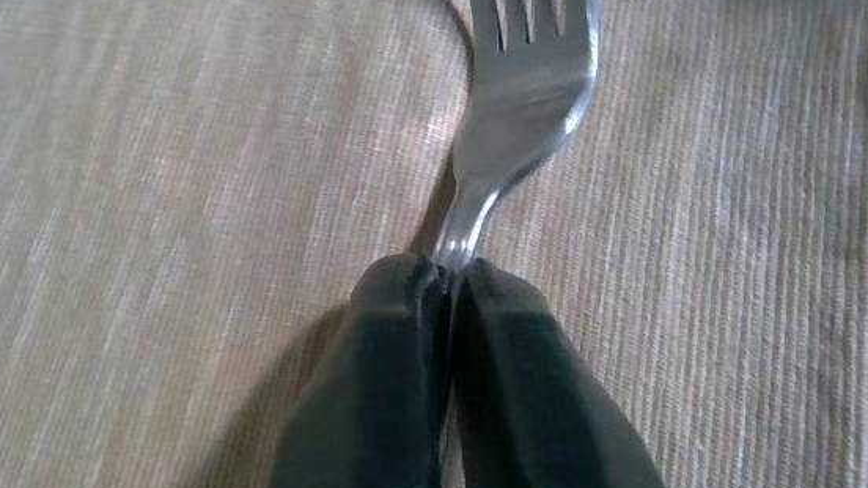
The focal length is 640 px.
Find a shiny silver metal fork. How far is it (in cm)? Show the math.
Pixel: (536, 59)
Edges: (473, 61), (597, 69)
Span in pixels = sqrt((597 - 473)**2 + (69 - 61)**2) = 124 px
True span ~ 2.4 cm
Distance from the camera = focal length * true span / span in pixels = 640 * 2.4 / 124 = 12.4 cm
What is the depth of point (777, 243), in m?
0.11
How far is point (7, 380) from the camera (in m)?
0.12
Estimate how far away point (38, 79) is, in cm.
14.8
